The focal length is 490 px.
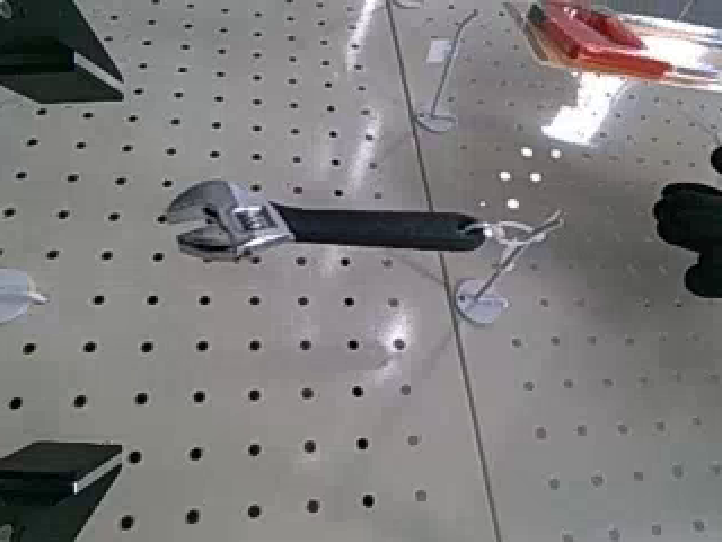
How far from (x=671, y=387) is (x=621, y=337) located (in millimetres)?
44

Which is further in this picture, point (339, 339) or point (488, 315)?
point (488, 315)

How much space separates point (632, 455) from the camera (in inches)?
11.65

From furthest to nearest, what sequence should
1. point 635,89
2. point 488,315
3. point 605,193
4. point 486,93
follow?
point 635,89
point 486,93
point 605,193
point 488,315

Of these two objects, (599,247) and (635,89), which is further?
(635,89)

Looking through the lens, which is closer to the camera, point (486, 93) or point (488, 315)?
point (488, 315)

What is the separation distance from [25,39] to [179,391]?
0.194 meters

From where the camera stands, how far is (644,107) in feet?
1.627

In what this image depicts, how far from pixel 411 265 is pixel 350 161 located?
9.7cm

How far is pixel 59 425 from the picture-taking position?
9.31 inches

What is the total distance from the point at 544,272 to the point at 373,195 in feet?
0.449

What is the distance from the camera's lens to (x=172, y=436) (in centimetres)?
24.5

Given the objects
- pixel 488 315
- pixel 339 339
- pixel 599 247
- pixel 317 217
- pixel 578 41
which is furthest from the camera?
pixel 599 247

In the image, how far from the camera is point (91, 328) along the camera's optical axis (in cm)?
26.4

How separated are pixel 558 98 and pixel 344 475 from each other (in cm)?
40.3

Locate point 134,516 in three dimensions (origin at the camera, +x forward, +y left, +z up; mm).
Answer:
(224, 105, -114)

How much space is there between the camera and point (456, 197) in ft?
1.227

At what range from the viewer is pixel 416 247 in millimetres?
233

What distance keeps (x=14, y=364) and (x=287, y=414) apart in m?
0.141

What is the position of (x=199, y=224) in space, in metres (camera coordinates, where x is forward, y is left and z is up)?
(0.309, 0.102, 0.029)

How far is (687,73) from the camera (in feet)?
1.173

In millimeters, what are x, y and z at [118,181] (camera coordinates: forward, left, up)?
(318, 159, 58)

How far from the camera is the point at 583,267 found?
365mm
